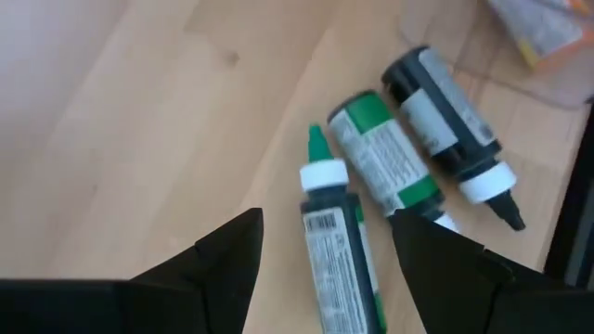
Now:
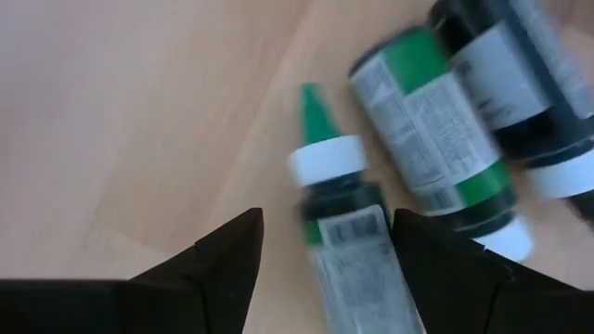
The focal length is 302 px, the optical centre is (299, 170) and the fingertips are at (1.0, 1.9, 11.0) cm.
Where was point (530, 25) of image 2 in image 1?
[442, 87]
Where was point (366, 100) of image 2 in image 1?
[339, 138]
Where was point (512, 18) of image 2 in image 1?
[431, 82]
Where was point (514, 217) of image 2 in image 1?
[443, 214]
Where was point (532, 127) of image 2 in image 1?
[452, 152]
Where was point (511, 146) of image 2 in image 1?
[444, 166]
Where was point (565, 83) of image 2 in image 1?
[469, 122]
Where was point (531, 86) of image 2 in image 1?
[447, 126]
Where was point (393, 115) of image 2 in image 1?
[356, 148]
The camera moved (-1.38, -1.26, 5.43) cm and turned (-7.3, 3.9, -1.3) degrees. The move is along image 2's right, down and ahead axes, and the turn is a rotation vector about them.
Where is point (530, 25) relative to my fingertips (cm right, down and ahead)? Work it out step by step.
In image 1: (442, 87)
Lens distortion: small
With the camera's turn undone = (442, 87) rotated by (7.3, -3.9, 1.3) degrees = (425, 50)
Shift in x = 425 - 530 = -105 px
Pixels from centre = 425 - 299 = 126 px
Depth = (focal length · move right - pixels from centre · move ahead) / shift = (302 · (-1.38) - 126 · 5.43) / (-105) = (-416.76 - 684.18) / (-105) = -1100.94 / (-105) = 10.5 cm
Right of the camera ≈ 8.2 cm
Down from the camera ≈ -5.1 cm
Offset = (right, down, depth) - fingertips = (8.2, -5.1, 10.5) - (1.0, 1.9, 11.0) = (7.2, -7.0, -0.5) cm
If I closed now, would that point be between the fingertips? no
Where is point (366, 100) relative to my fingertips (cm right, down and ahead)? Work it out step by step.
In image 1: (339, 138)
Lens distortion: small
With the camera's turn undone = (339, 138) rotated by (7.3, -3.9, 1.3) degrees = (320, 99)
Shift in x = 320 - 366 = -46 px
Pixels from centre = 320 - 299 = 21 px
Depth = (focal length · move right - pixels from centre · move ahead) / shift = (302 · (-1.38) - 21 · 5.43) / (-46) = (-416.76 - 114.03) / (-46) = -530.79 / (-46) = 11.5 cm
Right of the camera = (x - centre x) · depth / focal length = (366 - 299) · 11.5 / 302 = 2.6 cm
Down from the camera = (y - centre y) · depth / focal length = (100 - 170) · 11.5 / 302 = -2.7 cm
Offset = (right, down, depth) - fingertips = (2.6, -2.7, 11.5) - (1.0, 1.9, 11.0) = (1.6, -4.6, 0.5) cm
If I closed now, would that point be between the fingertips? no
